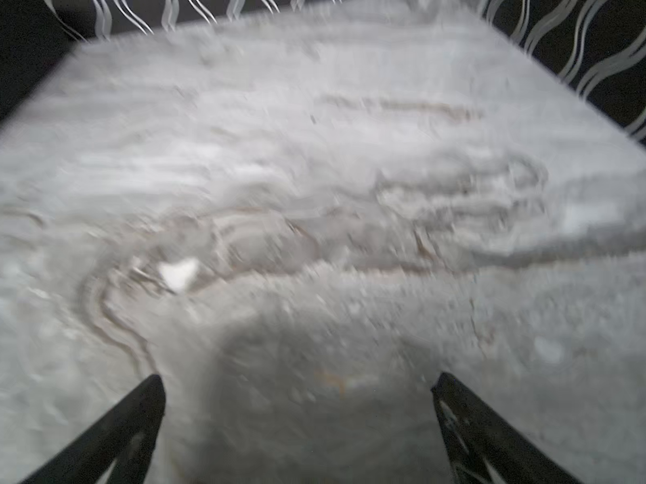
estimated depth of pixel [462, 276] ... 140mm.
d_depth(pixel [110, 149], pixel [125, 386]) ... 76mm.
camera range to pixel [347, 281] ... 138mm.
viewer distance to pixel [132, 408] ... 75mm.
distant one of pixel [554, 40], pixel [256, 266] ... Pixel [554, 40].
